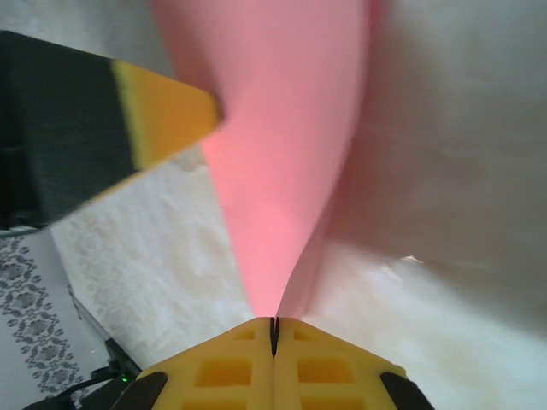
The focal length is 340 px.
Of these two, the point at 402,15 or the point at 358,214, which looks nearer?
the point at 402,15

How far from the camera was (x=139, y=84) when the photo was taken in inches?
4.19

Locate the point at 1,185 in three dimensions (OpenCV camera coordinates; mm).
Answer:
(-88, -7, 107)

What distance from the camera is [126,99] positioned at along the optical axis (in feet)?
0.346

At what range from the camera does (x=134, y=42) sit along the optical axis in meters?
0.167

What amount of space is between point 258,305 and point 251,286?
1.0 cm

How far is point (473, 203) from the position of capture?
8.1 centimetres

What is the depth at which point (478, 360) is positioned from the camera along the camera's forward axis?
0.093 metres

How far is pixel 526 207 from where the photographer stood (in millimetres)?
73

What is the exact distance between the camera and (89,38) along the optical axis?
202mm

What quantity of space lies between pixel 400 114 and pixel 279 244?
0.236ft

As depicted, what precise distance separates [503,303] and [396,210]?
0.035 metres

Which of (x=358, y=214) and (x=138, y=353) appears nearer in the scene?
(x=358, y=214)

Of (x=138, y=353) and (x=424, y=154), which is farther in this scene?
(x=138, y=353)

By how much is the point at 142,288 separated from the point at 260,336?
25.0 cm

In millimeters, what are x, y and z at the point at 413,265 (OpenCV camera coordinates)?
(41, 17, 98)

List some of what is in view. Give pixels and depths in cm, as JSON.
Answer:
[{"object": "paper", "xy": [277, 145], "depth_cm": 12.1}]

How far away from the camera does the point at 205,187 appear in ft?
0.540
